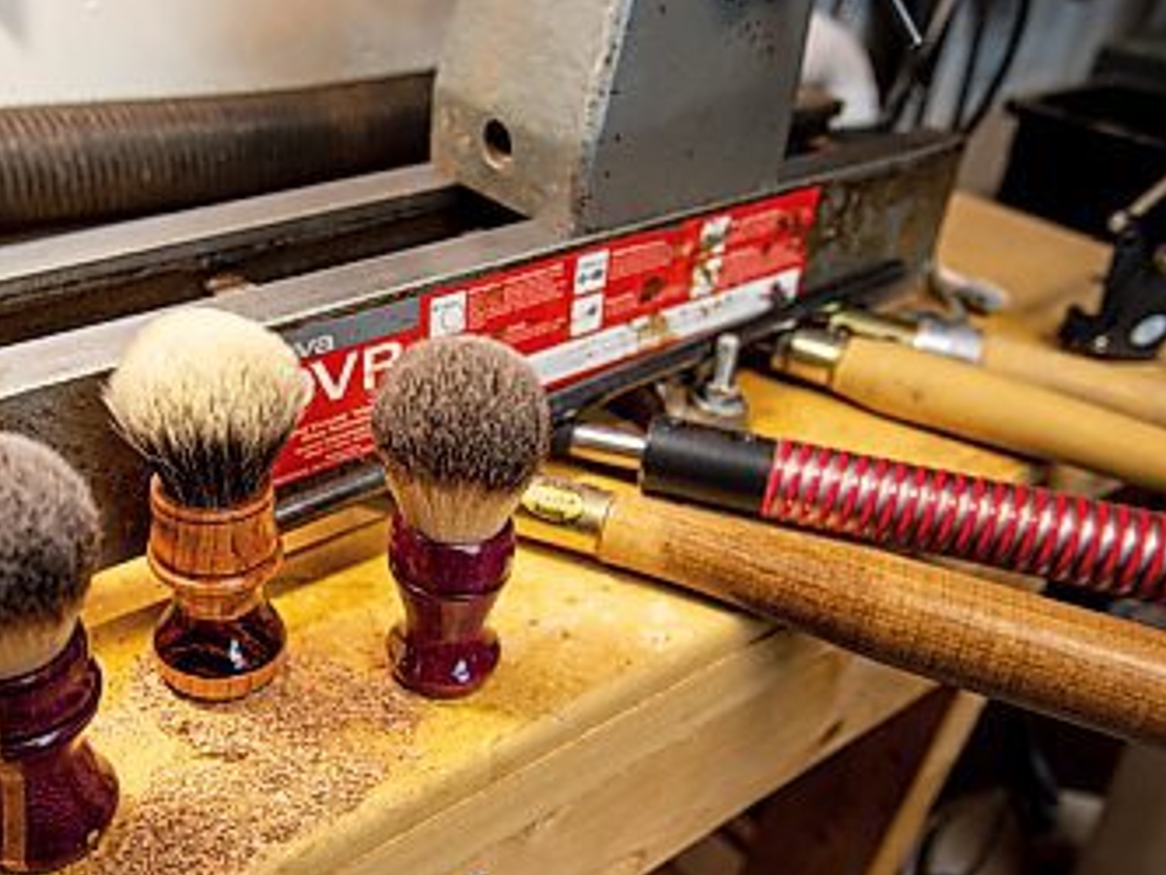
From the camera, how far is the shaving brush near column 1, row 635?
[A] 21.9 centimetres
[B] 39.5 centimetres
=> B
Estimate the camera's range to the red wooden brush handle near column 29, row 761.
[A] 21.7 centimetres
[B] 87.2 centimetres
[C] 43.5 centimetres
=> C
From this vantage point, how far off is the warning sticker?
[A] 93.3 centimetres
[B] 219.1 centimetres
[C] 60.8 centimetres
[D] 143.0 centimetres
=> C
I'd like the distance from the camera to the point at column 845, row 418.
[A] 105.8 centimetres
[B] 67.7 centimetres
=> B
